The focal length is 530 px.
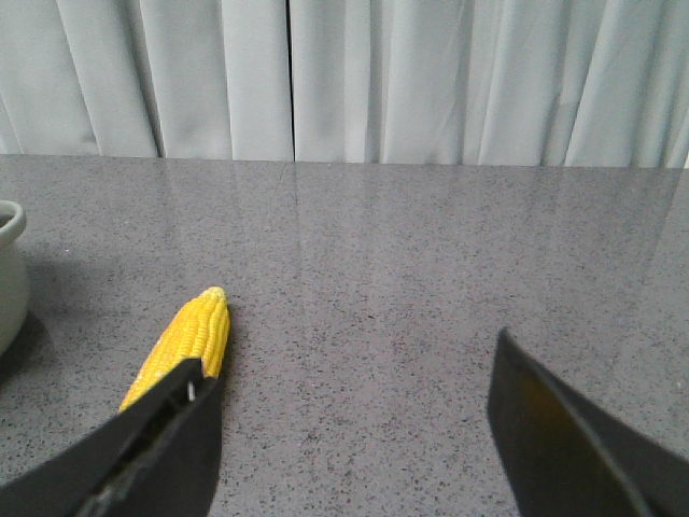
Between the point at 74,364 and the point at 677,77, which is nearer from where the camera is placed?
the point at 74,364

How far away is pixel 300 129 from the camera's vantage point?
2.469ft

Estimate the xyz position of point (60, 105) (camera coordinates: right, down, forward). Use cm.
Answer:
(-39.1, -19.6, 74.5)

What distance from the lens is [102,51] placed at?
697mm

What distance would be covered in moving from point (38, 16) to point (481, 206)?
61.0 cm

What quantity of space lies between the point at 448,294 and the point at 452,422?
0.494 ft

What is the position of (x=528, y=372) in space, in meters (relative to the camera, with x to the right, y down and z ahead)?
(0.034, 0.023, 0.098)

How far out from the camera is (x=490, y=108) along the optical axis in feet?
2.353

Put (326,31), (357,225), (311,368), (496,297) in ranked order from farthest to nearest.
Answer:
(326,31) > (357,225) > (496,297) > (311,368)

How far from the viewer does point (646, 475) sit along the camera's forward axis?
67mm

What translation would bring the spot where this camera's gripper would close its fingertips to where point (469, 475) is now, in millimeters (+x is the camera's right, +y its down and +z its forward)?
(76, 109, 212)

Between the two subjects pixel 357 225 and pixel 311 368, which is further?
pixel 357 225

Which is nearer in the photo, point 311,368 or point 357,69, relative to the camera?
point 311,368

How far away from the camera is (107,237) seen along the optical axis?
0.577 meters

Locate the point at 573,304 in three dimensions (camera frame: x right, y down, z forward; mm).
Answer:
(209, 53, 481)

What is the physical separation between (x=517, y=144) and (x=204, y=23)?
17.79 inches

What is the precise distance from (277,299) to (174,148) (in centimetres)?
39.6

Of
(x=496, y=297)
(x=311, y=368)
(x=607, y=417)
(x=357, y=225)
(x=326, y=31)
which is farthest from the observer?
(x=326, y=31)

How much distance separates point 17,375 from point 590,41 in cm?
71.0

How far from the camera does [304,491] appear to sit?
31.8 centimetres

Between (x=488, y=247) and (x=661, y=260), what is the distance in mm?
173

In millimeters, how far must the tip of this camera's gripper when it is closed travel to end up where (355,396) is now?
277

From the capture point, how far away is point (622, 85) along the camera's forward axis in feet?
2.275

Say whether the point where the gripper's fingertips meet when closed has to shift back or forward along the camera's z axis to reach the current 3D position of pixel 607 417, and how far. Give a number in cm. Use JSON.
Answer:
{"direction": "back", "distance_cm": 3.2}

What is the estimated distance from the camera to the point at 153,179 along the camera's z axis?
2.331ft

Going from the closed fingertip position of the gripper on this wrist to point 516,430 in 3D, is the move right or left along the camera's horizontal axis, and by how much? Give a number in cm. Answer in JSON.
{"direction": "right", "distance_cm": 3.0}

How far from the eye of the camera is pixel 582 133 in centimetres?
73.3
